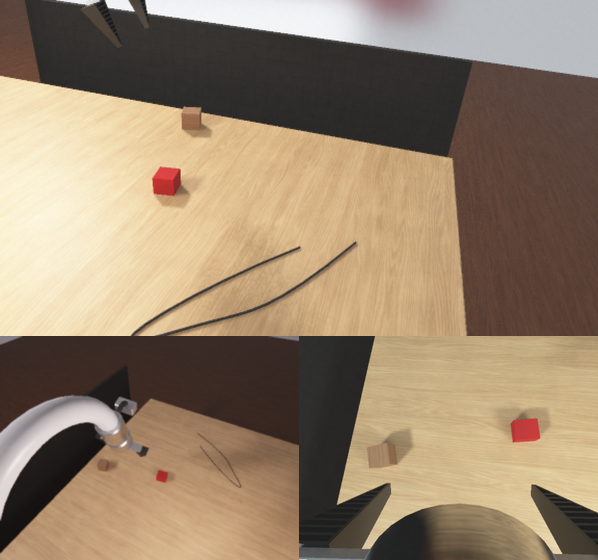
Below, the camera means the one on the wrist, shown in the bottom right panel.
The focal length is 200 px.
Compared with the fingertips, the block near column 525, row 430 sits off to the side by 113 mm to the right.
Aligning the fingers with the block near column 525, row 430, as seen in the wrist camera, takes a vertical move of 5 mm up.
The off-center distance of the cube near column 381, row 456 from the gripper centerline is 140 mm to the left.
